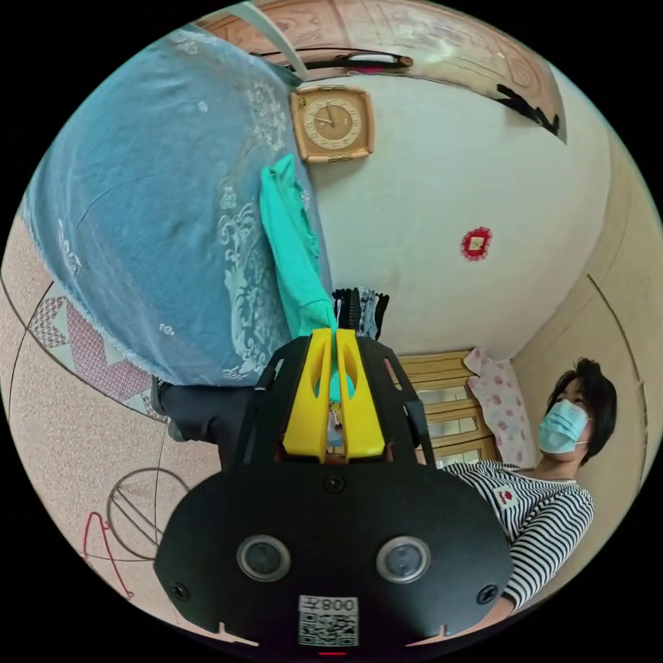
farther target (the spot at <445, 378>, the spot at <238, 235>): the spot at <445, 378>
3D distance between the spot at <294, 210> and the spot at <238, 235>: 43.8 centimetres
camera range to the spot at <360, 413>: 7.3 centimetres
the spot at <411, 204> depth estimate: 109.9 centimetres
